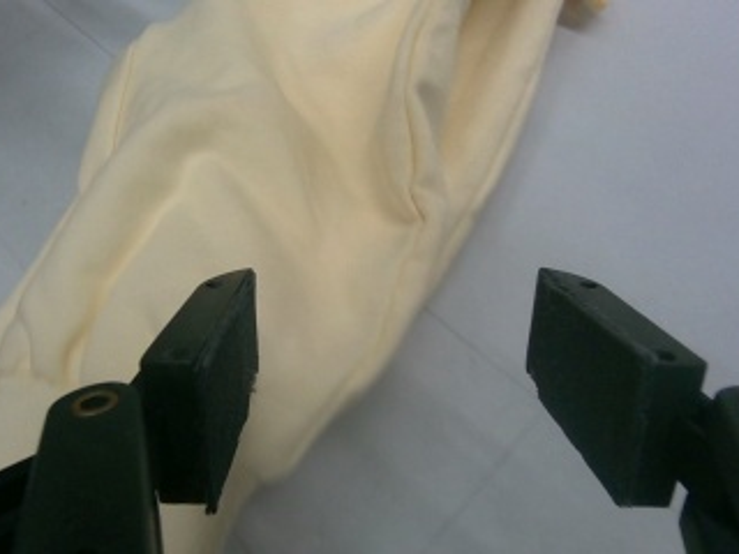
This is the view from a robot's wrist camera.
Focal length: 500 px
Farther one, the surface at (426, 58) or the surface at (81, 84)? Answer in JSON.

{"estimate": "surface at (81, 84)"}

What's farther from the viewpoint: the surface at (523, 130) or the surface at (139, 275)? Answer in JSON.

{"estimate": "surface at (523, 130)"}

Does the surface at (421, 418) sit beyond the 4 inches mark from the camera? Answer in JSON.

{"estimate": true}

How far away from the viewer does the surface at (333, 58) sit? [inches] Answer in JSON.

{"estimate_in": 7.9}

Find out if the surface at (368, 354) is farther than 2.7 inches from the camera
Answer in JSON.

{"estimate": true}

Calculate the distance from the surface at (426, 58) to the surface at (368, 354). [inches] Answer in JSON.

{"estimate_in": 3.9}

